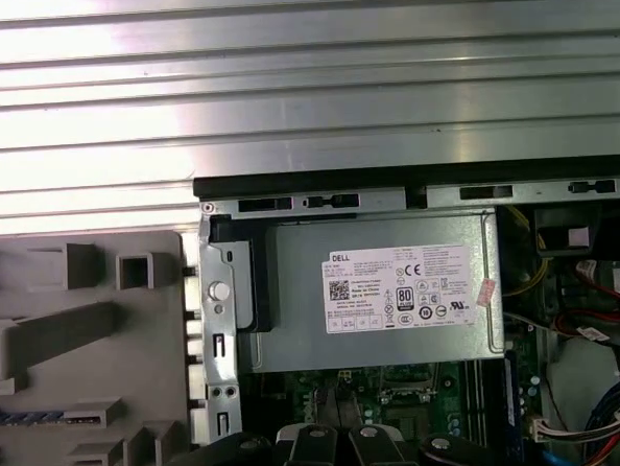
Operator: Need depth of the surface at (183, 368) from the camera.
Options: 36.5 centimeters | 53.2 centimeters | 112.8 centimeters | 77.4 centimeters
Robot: 36.5 centimeters
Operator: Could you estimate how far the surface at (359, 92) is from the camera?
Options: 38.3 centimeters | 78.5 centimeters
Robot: 38.3 centimeters
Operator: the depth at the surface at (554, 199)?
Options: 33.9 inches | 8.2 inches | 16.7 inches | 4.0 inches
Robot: 8.2 inches
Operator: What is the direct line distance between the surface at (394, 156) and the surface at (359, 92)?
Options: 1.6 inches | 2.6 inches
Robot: 2.6 inches
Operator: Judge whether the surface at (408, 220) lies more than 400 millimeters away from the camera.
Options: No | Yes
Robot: No
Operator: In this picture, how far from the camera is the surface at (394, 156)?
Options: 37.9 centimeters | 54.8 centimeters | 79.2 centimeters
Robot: 37.9 centimeters
